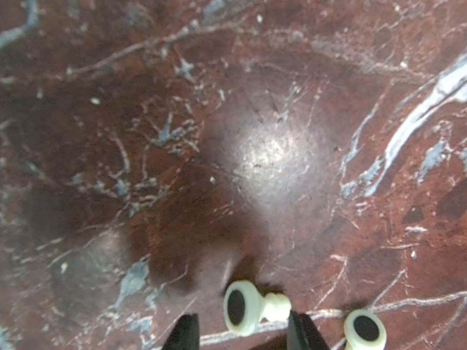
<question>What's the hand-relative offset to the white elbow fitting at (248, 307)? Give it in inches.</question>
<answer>0.1 in right, then 0.0 in up, then 0.2 in forward</answer>
